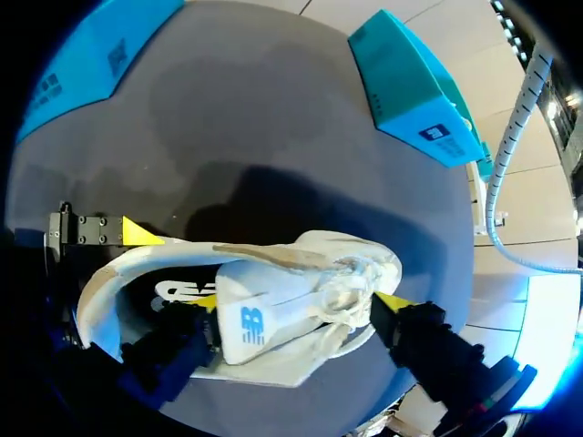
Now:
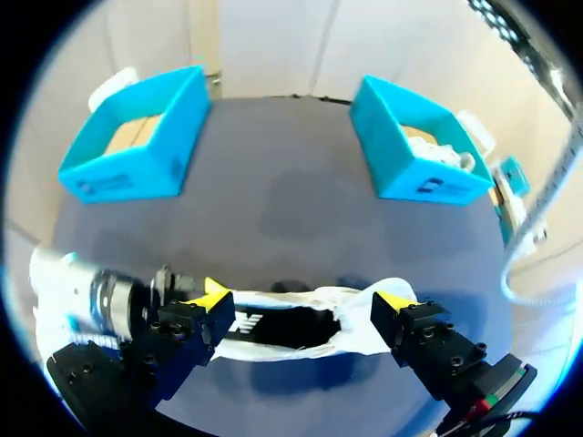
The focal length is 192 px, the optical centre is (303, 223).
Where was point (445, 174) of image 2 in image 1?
[455, 125]
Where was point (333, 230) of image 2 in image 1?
[326, 152]
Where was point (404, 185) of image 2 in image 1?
[410, 121]
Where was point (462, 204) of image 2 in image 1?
[447, 165]
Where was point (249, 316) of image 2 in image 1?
[201, 287]
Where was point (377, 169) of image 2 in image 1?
[380, 98]
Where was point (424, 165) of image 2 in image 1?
[443, 105]
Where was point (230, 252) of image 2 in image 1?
[171, 171]
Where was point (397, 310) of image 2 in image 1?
on the gripper
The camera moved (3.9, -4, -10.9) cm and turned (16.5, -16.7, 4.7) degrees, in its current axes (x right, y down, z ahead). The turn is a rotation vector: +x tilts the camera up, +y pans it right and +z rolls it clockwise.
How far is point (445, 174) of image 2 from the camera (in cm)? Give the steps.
Same point in image 1: (455, 125)
Lens distortion: too large to triangulate
Depth by eye ≈ 29.9 cm
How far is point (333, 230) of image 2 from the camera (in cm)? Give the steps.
Same point in image 1: (326, 152)
Lens distortion: small
Corrected for the turn = (326, 152) rotated by (-16.5, 16.7, -4.7) degrees = (379, 204)
Shift in x = 379 − 333 = 46 px
Pixels from centre = 379 − 303 = 76 px
Depth = (focal length × move right − pixels from centre × move ahead) / shift = (192 × 3.9 − 76 × (-10.9)) / 46 = (748.8 − (-828.4)) / 46 = 1577.2 / 46 = 34.3 cm
